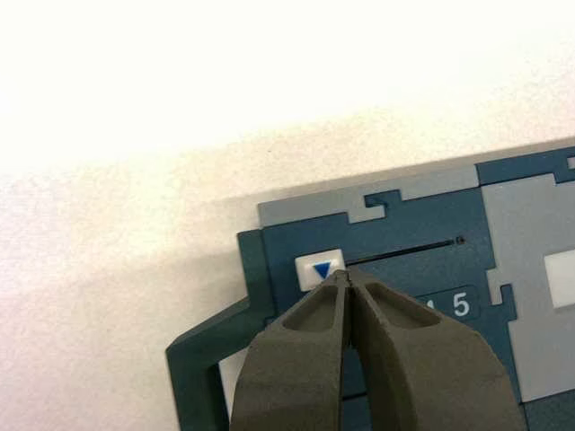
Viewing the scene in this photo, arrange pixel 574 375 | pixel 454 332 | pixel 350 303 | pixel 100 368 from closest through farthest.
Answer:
pixel 454 332, pixel 350 303, pixel 574 375, pixel 100 368

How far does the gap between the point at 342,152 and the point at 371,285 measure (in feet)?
0.50

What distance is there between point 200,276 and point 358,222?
122mm

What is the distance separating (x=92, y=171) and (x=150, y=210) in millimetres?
42

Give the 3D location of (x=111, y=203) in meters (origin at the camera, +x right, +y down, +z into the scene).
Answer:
(-0.107, -0.007, 0.248)

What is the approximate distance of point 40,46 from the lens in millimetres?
252

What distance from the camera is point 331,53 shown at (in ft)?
0.84

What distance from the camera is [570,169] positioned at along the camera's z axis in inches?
6.70

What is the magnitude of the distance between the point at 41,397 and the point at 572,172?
315 mm

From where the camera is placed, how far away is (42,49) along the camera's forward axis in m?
0.25

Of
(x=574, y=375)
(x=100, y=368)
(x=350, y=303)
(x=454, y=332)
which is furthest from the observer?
(x=100, y=368)

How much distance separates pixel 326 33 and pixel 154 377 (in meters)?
0.24

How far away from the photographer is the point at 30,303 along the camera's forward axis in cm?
24.4

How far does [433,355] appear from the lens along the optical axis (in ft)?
0.24

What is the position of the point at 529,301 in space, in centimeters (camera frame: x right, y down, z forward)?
(11.0, 3.9, 16.6)

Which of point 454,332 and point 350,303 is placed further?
point 350,303

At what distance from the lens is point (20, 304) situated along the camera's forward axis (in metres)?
0.24

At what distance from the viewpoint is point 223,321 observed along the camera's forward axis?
164 mm

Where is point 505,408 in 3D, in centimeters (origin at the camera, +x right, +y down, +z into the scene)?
(3.9, 3.5, 6.6)

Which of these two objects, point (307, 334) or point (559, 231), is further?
point (559, 231)

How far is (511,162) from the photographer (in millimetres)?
170

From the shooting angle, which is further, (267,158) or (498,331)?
(267,158)

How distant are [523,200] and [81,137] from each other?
0.25m
